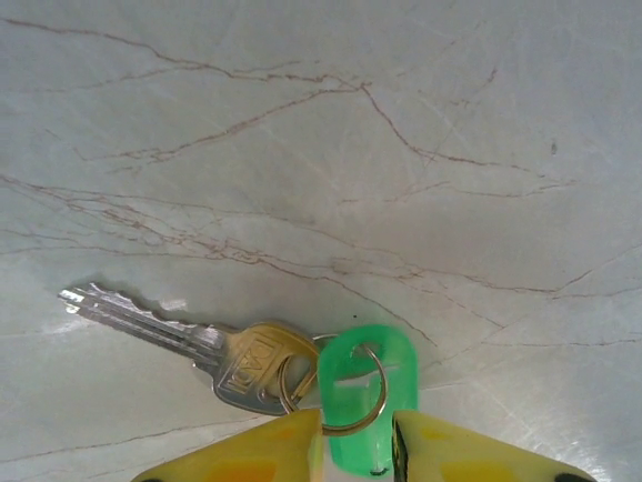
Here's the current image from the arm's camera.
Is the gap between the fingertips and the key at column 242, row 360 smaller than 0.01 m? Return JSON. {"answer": false}
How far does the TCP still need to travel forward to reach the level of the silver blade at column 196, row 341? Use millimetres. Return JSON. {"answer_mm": 7}
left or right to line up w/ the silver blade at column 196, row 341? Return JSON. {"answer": "left"}
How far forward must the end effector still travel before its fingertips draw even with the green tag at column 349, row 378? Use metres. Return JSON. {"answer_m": 0.007}
